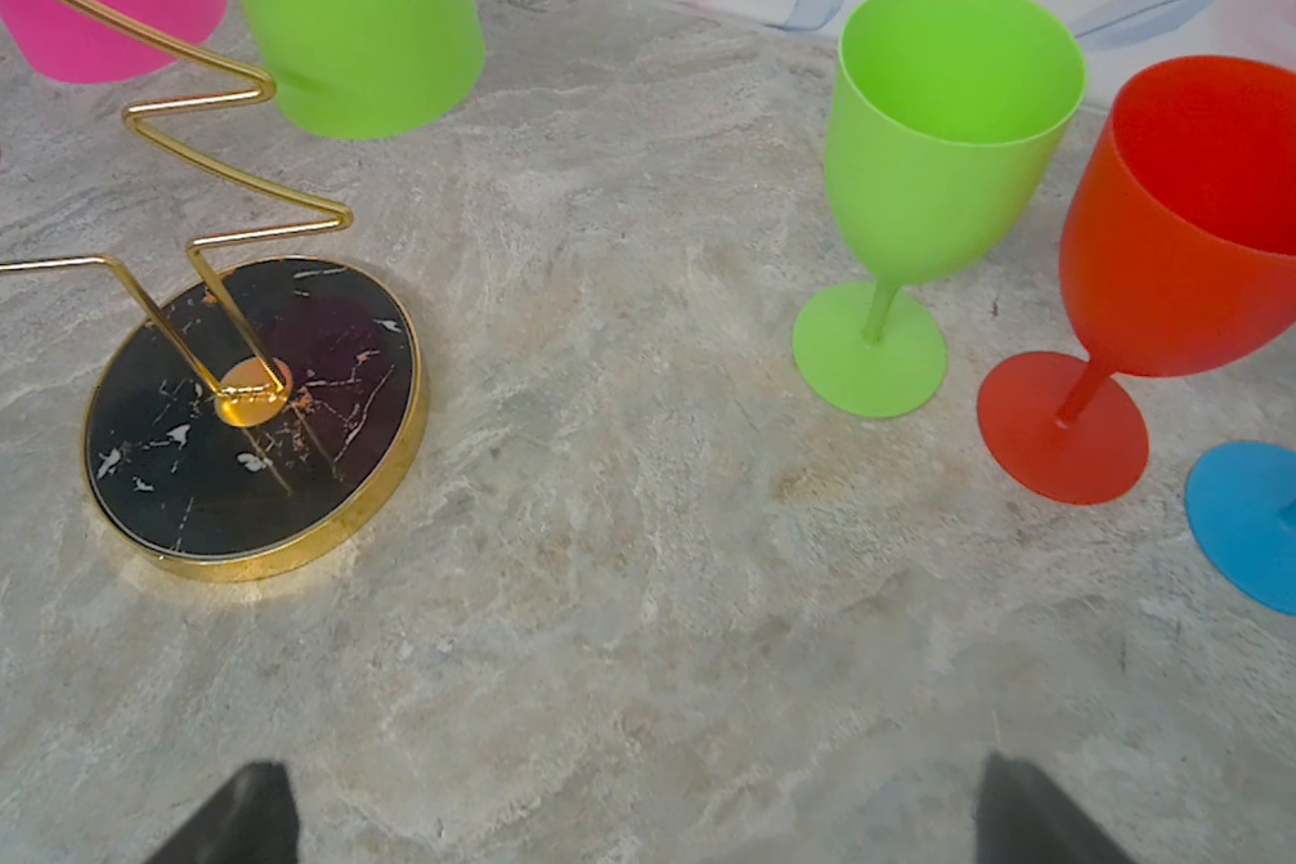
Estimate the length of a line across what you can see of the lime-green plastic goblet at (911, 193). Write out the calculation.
Real span ≈ 6.8 cm
Edge pixels: (825, 150), (1000, 237)
Span in pixels = √((1000 - 825)² + (237 - 150)²) = 195 px
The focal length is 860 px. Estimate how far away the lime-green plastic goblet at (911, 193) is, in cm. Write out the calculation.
Distance from the camera = focal length · real span / span in pixels = 860 · 6.8 / 195 = 30.0 cm
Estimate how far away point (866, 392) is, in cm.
41.4
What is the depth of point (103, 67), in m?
0.338
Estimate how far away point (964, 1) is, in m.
0.319
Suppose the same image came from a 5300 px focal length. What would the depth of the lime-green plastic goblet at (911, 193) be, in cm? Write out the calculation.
Distance from the camera = focal length · real span / span in pixels = 5300 · 6.8 / 195 = 184.8 cm
